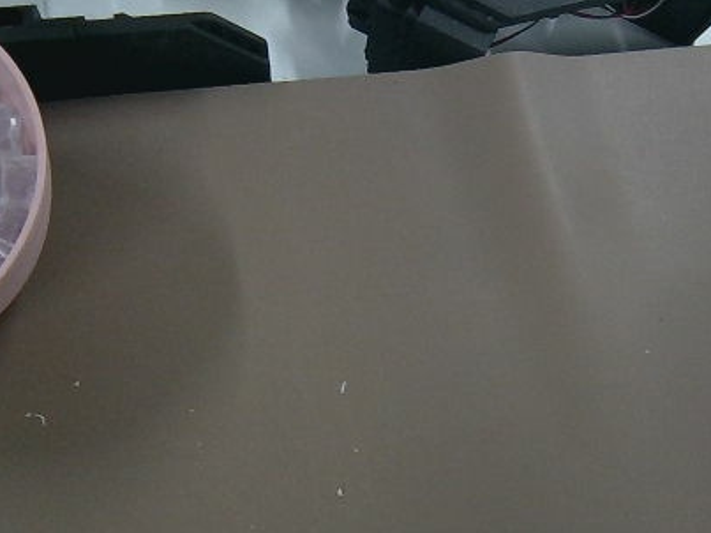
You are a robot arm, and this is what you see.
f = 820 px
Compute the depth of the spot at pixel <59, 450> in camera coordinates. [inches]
It's about 18 inches away.
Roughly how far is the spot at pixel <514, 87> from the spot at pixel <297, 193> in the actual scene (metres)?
Approximately 0.16 metres.
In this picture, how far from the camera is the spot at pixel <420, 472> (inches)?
About 18 inches from the camera.
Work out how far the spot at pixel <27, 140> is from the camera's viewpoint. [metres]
That's 0.45 metres.
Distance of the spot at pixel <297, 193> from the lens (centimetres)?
Depth: 51 centimetres.
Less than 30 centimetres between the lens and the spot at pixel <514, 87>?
No.
